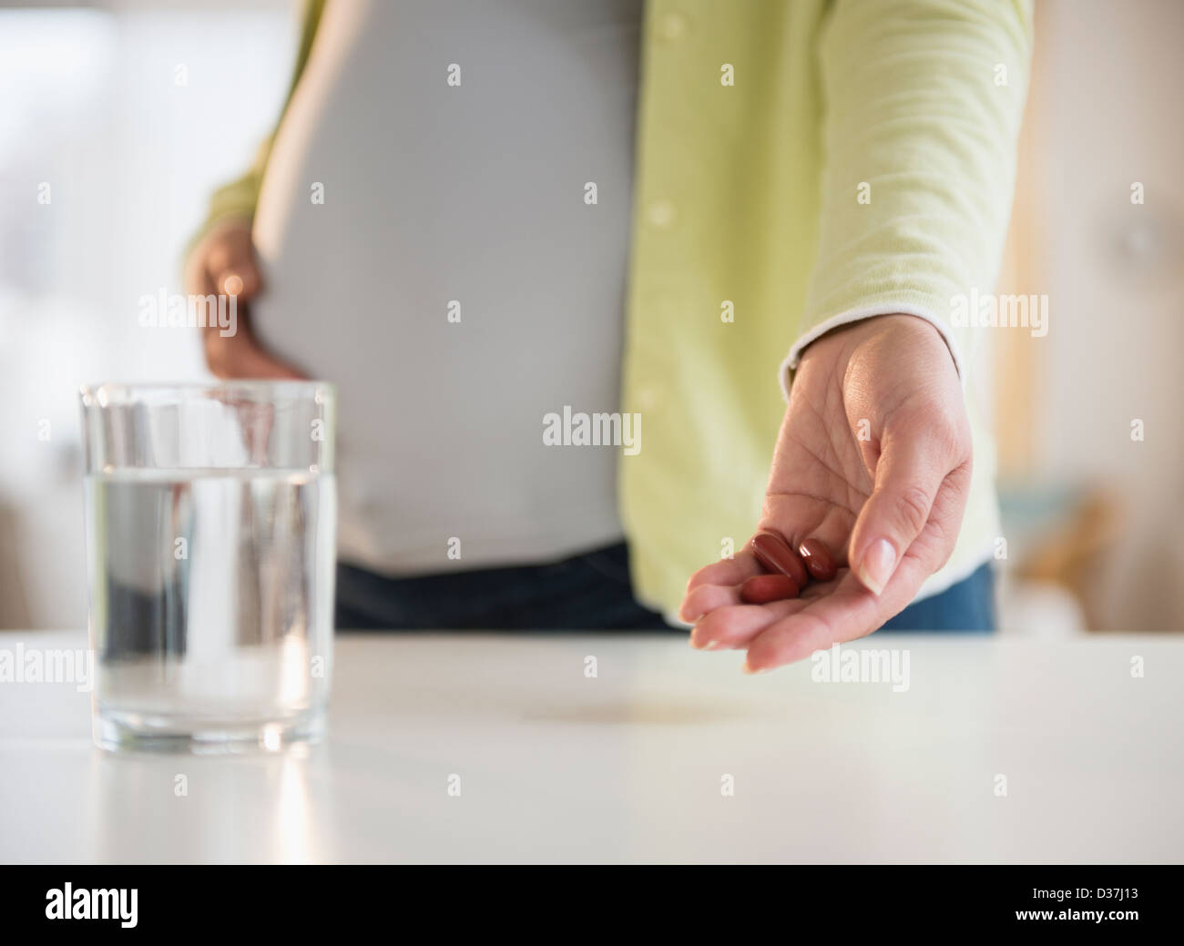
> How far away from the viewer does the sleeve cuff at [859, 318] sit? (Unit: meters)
The depth of the sleeve cuff at [859, 318] is 0.675 meters.
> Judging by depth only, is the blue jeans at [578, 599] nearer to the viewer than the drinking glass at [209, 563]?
No
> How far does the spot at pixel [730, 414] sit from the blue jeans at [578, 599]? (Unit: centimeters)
The vector from the blue jeans at [578, 599] to the spot at pixel [730, 414] has a length of 13.0 centimeters.
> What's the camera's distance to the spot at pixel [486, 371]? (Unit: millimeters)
In camera coordinates, the spot at pixel [486, 371] has a depth of 924 millimeters.
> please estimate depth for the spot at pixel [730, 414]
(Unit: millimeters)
From where the picture was taken, the spot at pixel [730, 414] is about 909 millimeters away.
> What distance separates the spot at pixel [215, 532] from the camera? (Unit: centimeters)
Along the camera's viewing axis, the spot at pixel [215, 532] is 58.8 centimeters out.
